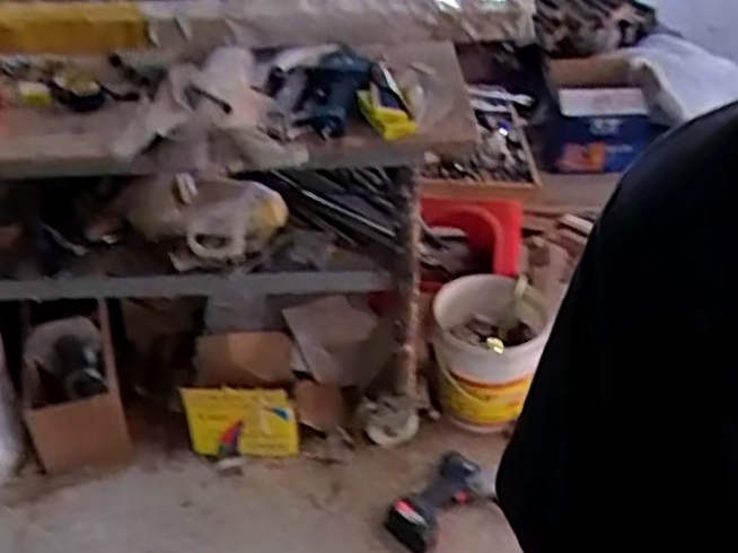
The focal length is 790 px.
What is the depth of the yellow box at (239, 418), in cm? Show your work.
Edges: (186, 422), (297, 422)
True size ~ 26.4 cm
Size in the image = 297 - 186 = 111 px
Distance from the camera = focal length * true size / size in the image = 790 * 26.4 / 111 = 187.9 cm
